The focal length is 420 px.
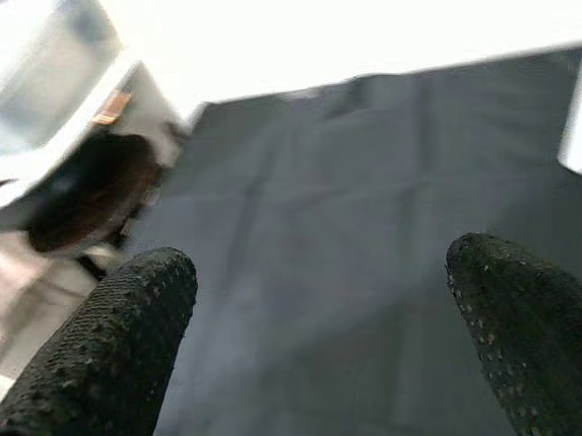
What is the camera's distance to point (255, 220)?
0.544 metres

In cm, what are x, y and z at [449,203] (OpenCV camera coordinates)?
(16.5, -1.5, 43.0)

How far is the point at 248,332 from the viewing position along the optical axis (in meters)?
0.444

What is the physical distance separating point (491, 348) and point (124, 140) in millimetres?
752

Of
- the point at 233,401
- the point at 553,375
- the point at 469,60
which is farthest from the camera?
the point at 469,60

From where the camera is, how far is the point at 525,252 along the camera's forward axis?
0.264ft

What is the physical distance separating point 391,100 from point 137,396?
21.91 inches

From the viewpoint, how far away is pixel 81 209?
749mm

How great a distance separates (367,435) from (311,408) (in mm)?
54

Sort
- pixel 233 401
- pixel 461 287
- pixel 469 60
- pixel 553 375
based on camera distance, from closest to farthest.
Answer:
pixel 553 375
pixel 461 287
pixel 233 401
pixel 469 60

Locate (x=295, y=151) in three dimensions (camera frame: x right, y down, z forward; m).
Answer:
(0.006, -0.094, 0.593)

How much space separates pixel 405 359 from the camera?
355 millimetres

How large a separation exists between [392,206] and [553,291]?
1.311 ft

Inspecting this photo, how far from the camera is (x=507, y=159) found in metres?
0.430

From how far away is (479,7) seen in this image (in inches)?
19.23

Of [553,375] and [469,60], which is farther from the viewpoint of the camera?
[469,60]

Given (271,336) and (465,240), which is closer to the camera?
(465,240)

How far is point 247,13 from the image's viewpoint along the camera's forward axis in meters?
0.586

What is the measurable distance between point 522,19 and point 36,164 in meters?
0.679

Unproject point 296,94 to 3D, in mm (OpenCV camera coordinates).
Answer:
(9, -200, 679)

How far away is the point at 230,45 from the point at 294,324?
1.450ft

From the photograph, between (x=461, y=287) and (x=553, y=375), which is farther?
(x=461, y=287)

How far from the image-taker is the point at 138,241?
0.677 m
